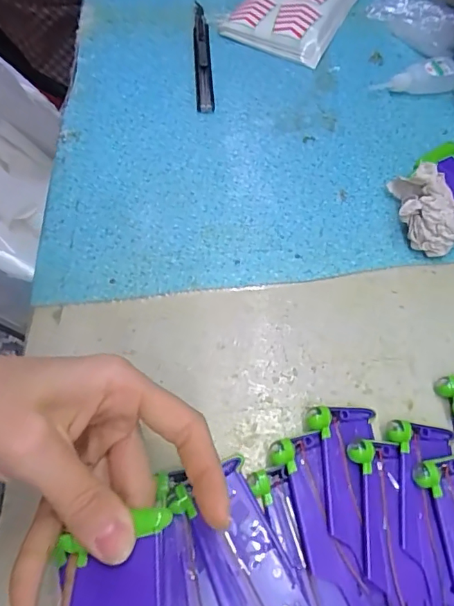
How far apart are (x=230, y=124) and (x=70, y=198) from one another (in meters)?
0.145

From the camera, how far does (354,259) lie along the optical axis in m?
0.329

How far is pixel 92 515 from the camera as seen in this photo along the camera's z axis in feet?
0.628

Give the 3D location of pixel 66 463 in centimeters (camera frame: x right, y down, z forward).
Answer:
(-6.1, 6.1, 19.1)

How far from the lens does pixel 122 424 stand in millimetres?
217

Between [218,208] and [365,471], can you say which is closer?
[365,471]

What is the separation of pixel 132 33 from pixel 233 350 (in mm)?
332

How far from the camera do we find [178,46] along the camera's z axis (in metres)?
0.423

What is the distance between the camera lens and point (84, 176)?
36.0cm

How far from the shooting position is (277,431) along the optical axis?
0.282 meters

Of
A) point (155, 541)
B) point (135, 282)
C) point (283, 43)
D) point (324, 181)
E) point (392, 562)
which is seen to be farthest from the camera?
point (283, 43)

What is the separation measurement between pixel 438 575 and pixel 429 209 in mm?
217

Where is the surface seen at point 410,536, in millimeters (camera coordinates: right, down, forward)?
(97, 122, 248)

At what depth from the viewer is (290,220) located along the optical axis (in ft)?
1.131

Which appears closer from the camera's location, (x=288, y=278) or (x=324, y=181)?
(x=288, y=278)

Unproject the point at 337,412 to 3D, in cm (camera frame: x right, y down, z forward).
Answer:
(6.6, 6.4, 27.5)

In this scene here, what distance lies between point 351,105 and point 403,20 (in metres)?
0.135

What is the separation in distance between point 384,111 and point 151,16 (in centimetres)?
25.5

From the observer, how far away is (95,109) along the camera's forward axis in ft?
1.284

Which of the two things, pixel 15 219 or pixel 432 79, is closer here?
pixel 432 79

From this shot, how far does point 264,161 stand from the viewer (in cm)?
36.9

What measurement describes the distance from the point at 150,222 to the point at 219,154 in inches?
3.42

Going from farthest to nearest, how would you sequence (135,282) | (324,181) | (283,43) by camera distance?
(283,43) > (324,181) > (135,282)
